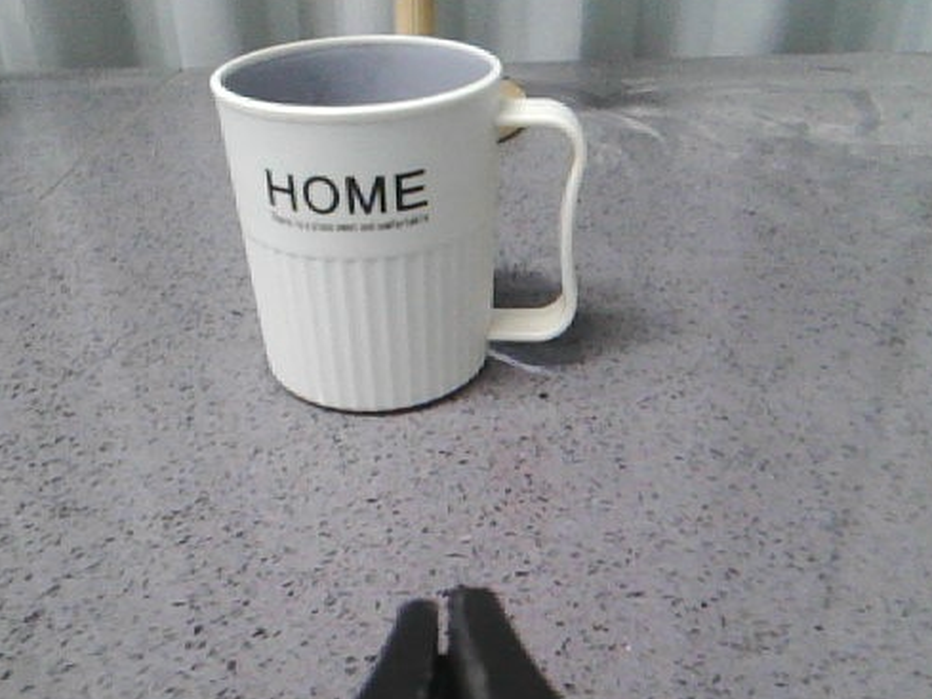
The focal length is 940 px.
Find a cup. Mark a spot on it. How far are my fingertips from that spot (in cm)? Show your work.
Where the fingertips would meet: pixel (456, 665), depth ≈ 11.7 cm
Cup: pixel (359, 139), depth ≈ 24.5 cm
Ahead = object depth - fingertip depth = 24.5 - 11.7 = 12.8 cm
Right of the fingertips ≈ -2.2 cm
Down from the fingertips ≈ -10.2 cm
Total distance = √(ahead² + right² + down²) = √(12.8² + (-2.2)² + (-10.2)²) = 16.5 cm
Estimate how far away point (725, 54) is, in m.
0.669
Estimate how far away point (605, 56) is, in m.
0.680
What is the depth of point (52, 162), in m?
0.503
